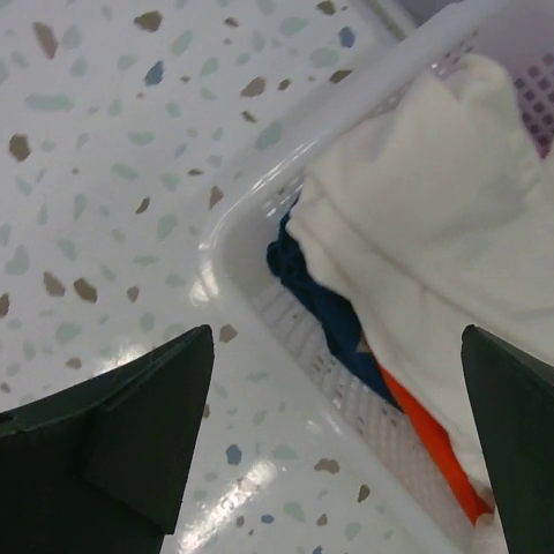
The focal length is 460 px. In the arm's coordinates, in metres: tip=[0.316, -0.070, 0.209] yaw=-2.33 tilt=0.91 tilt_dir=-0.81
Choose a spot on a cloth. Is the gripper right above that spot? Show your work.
Cloth: at (332, 311)
Going straight down, the gripper lands at: (323, 318)
Offset right in the image ≈ 0.006 m
Offset up in the image ≈ 0.005 m
Image right, in the arm's axes = (cos(yaw), sin(yaw)) = (cos(-2.33), sin(-2.33)) = (-0.688, -0.725)
Image up, in the arm's axes = (-sin(yaw), cos(yaw)) = (0.725, -0.688)
Move = offset right · image right + offset up · image up = 0.006 · (-0.688, -0.725) + 0.005 · (0.725, -0.688) = (-0.001, -0.008) m
New position = tip + move = (0.316, -0.070) + (-0.001, -0.008) = (0.315, -0.078) m
Distance to move = √((-0.001)² + (-0.008)²) = 0.008 m
Lined up (within 0.02 m)? 0.008 < 0.02, so yes
